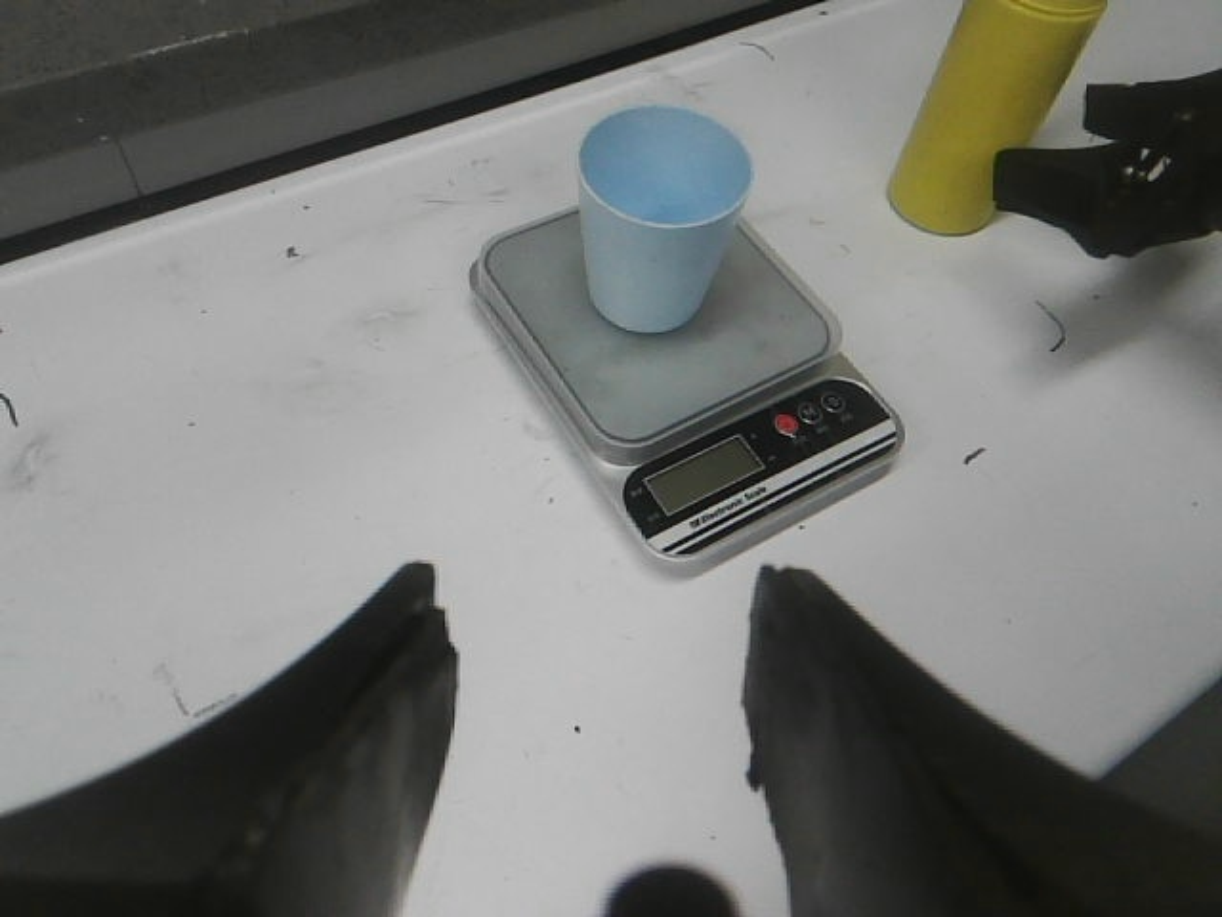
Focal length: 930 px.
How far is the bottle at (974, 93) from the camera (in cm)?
48.9
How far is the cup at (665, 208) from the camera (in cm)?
41.1
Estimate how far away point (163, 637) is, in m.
0.384
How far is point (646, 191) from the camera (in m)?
0.443
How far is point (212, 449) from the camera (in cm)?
43.6
